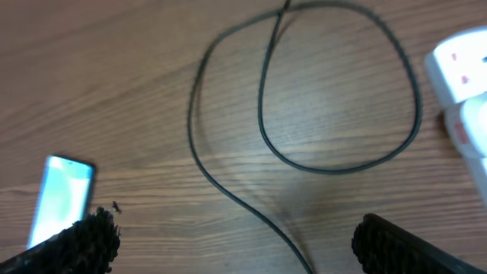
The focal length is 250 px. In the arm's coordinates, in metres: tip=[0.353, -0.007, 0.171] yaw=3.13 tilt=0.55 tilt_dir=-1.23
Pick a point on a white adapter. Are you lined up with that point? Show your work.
White adapter: pixel (455, 63)
Going straight down, the gripper lands at: (276, 181)
Gap right in the picture ≈ 0.162 m
Gap up in the picture ≈ 0.112 m
Picture right, in the arm's axes = (cos(yaw), sin(yaw)) = (cos(3.13), sin(3.13)) = (-1.000, 0.012)
Picture up, in the arm's axes = (-sin(yaw), cos(yaw)) = (-0.012, -1.000)
Move = gap right × picture right + gap up × picture up = 0.162 × (-1.000, 0.012) + 0.112 × (-0.012, -1.000) = (-0.163, -0.110) m
Target = tip + move = (0.353, -0.007) + (-0.163, -0.110) = (0.190, -0.117) m
Distance to move = √((-0.163)² + (-0.110)²) = 0.197 m
Lined up (within 0.02 m)? 0.197 ≥ 0.02, so no
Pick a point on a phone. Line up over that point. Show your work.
Phone: pixel (66, 183)
Going straight down, the gripper lands at: (276, 181)
Gap right in the picture ≈ -0.275 m
Gap up in the picture ≈ -0.011 m
Picture right, in the arm's axes = (cos(yaw), sin(yaw)) = (cos(3.13), sin(3.13)) = (-1.000, 0.012)
Picture up, in the arm's axes = (-sin(yaw), cos(yaw)) = (-0.012, -1.000)
Move = gap right × picture right + gap up × picture up = -0.275 × (-1.000, 0.012) + (-0.011) × (-0.012, -1.000) = (0.275, 0.008) m
Target = tip + move = (0.353, -0.007) + (0.275, 0.008) = (0.628, 0.001) m
Distance to move = √(0.275² + 0.008²) = 0.275 m
Lined up already (within 0.02 m)? 0.275 ≥ 0.02, so no
